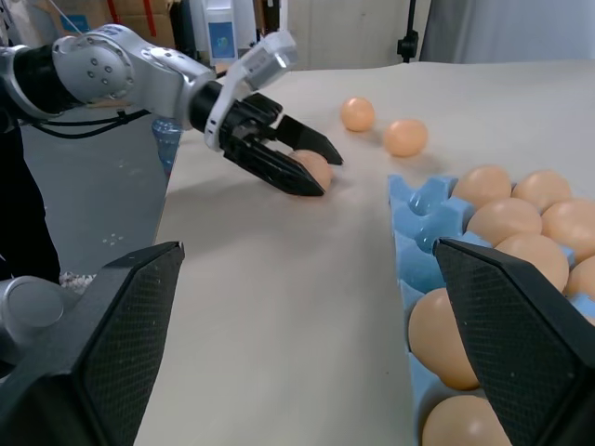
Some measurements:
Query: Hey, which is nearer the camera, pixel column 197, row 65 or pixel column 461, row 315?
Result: pixel column 461, row 315
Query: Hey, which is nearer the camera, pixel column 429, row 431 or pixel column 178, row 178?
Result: pixel column 429, row 431
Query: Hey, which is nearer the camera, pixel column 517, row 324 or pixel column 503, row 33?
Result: pixel column 517, row 324
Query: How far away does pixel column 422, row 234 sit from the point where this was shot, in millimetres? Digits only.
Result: 281
